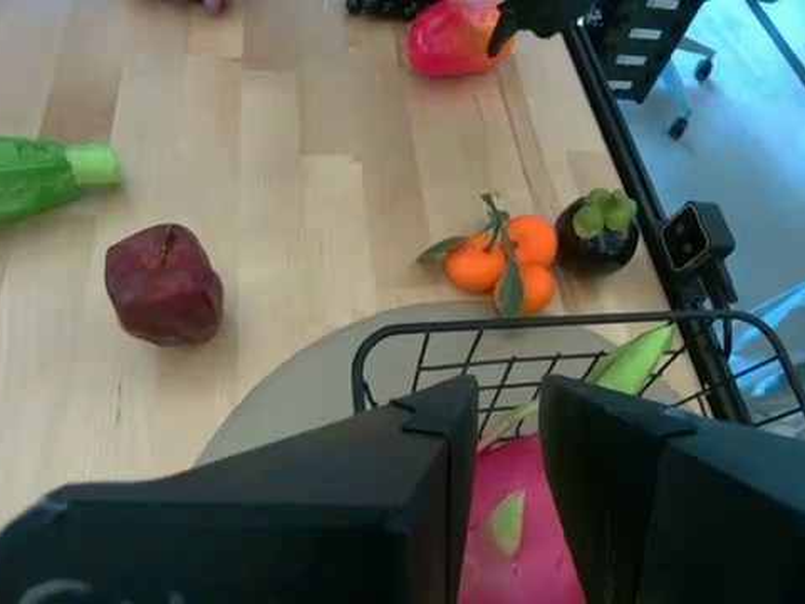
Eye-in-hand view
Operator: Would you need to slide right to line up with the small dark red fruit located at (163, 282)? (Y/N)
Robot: N.
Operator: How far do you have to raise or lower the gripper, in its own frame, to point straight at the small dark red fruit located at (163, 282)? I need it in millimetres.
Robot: The up/down move of the end effector in its own frame that lines it up with the small dark red fruit located at (163, 282) is 31 millimetres down.
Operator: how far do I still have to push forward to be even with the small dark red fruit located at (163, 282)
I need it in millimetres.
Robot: The small dark red fruit located at (163, 282) is 180 millimetres ahead.
